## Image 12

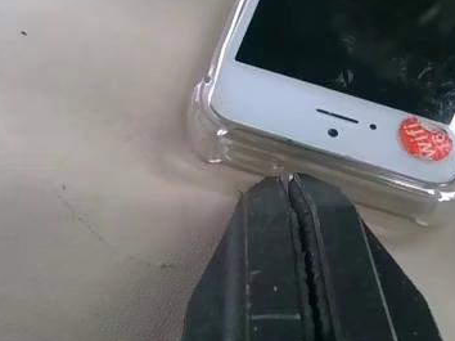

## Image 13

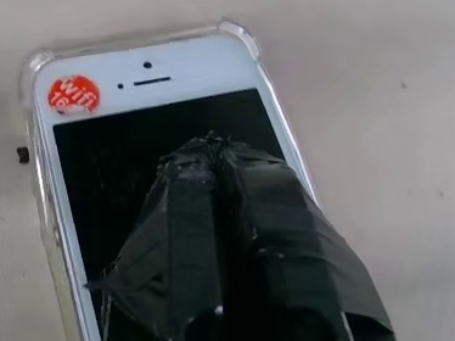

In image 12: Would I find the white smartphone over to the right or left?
right
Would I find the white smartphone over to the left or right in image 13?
left
